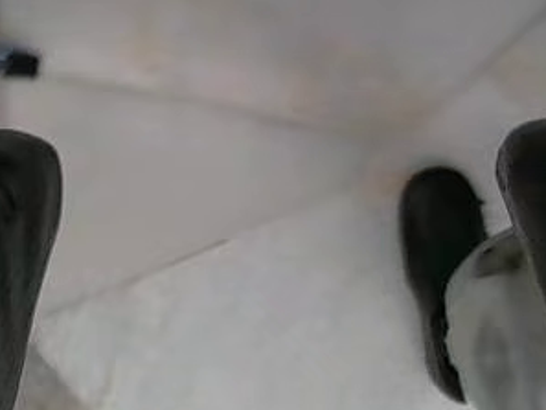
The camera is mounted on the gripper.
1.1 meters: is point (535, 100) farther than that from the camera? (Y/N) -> N
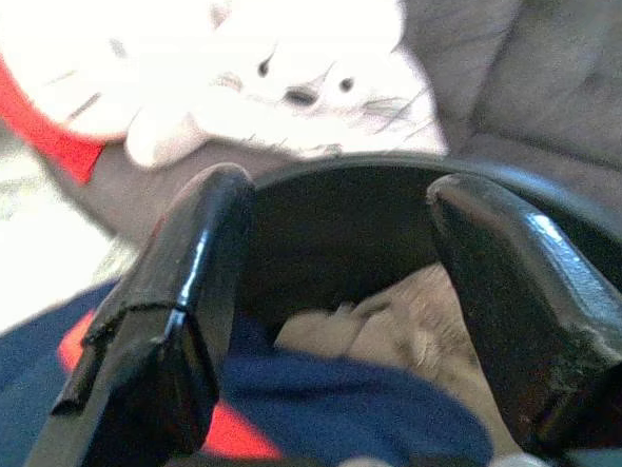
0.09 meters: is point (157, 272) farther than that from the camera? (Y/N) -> N
